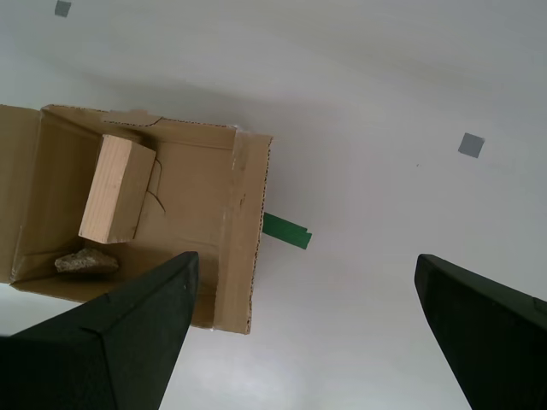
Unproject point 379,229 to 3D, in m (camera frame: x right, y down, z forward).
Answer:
(0.120, 0.027, 0.412)

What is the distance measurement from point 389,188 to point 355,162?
0.169 ft

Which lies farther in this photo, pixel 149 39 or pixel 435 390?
pixel 149 39

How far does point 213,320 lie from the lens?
13.15 inches

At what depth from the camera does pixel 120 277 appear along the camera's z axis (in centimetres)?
43.6

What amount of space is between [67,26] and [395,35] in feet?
1.523

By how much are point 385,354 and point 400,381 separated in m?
0.037

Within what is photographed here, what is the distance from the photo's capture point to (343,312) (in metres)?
0.412

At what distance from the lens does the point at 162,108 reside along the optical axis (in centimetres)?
45.5

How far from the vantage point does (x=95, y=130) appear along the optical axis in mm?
432

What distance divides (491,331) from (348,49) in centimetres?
42.5

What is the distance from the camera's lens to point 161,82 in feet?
1.503

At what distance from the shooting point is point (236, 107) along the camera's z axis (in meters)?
0.442

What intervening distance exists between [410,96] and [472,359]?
0.395 meters

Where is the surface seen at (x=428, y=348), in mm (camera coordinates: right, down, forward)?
(176, 169, 401)

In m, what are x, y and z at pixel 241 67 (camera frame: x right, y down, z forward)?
(-0.054, -0.186, 0.445)

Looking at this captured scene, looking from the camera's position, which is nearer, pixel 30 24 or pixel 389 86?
pixel 389 86

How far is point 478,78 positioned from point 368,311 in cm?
31.5

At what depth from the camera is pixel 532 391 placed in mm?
65

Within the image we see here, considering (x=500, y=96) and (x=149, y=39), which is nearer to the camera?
(x=500, y=96)

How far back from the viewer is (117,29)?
473mm
